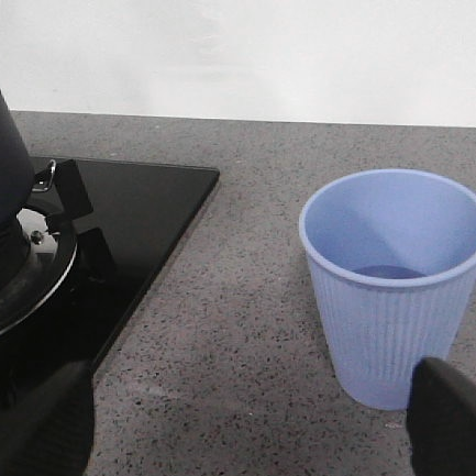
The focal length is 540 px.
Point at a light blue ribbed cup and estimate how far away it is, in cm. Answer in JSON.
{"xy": [398, 239], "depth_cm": 27.1}
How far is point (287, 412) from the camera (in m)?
0.296
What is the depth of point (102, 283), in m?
0.389
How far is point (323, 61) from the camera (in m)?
0.498
